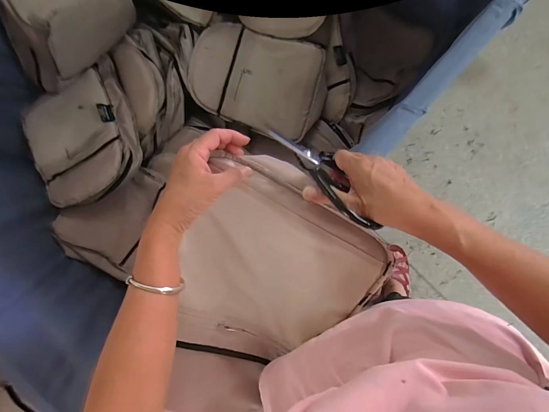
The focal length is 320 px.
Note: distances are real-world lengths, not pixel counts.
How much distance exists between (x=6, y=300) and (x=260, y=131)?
721mm

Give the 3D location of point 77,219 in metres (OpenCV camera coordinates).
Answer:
(-0.550, 0.037, 0.884)

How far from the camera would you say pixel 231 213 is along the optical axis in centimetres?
41.5

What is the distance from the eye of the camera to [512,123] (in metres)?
1.084

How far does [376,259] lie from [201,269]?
0.765 ft

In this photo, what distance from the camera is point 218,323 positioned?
0.455 meters

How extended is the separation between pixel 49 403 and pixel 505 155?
143.4cm

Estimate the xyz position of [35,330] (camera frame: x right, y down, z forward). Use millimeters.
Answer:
(-476, 247, 628)

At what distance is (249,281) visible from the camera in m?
0.447

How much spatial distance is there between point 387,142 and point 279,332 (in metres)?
0.322

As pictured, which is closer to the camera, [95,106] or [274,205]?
[274,205]

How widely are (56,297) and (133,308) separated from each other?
1.840 ft

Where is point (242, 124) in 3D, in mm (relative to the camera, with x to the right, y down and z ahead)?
(-99, -251, 972)

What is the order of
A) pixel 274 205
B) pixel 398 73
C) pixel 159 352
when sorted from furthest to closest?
1. pixel 398 73
2. pixel 274 205
3. pixel 159 352

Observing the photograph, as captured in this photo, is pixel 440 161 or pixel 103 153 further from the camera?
pixel 440 161

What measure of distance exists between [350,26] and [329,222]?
0.754 meters

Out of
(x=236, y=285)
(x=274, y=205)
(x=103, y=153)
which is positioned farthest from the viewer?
(x=103, y=153)

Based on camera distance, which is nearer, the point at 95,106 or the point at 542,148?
the point at 95,106

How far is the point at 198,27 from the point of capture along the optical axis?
90.4 centimetres

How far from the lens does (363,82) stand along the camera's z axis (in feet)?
3.192

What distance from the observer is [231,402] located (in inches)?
18.41

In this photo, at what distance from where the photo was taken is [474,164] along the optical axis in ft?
3.707

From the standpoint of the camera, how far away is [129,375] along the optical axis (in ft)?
0.947
